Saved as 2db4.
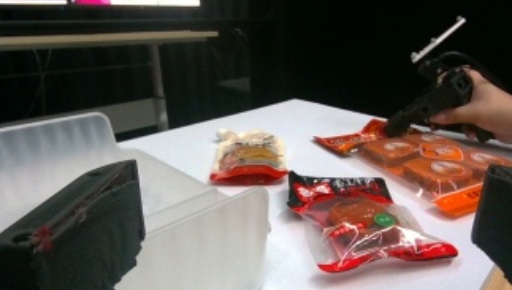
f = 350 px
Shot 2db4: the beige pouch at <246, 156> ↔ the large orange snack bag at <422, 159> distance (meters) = 0.217
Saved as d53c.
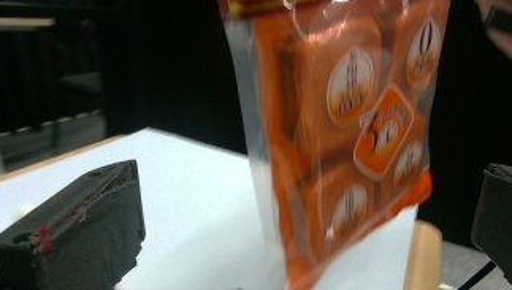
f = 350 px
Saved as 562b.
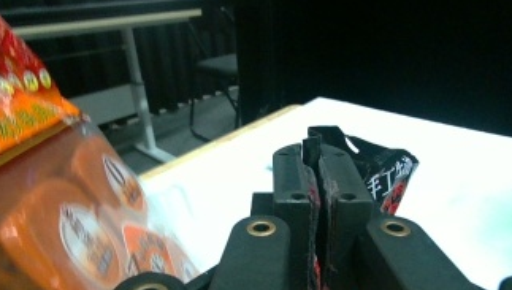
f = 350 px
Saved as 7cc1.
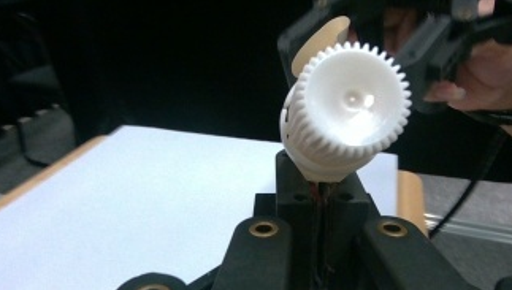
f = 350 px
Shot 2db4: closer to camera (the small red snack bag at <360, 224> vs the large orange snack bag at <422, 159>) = small red snack bag
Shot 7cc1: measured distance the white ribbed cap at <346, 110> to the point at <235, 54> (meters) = 1.194
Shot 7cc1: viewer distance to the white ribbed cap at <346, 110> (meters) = 0.072
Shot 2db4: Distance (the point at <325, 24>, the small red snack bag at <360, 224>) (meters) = 1.356
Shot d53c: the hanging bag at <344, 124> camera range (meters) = 0.182
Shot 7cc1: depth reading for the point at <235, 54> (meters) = 1.223
